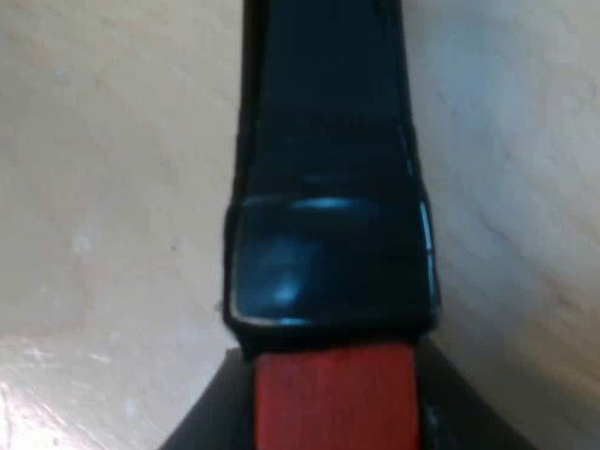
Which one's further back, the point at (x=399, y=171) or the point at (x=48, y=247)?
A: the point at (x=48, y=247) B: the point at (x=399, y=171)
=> A
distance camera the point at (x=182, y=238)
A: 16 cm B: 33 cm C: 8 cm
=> A
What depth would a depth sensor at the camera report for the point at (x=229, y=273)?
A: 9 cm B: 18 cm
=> A
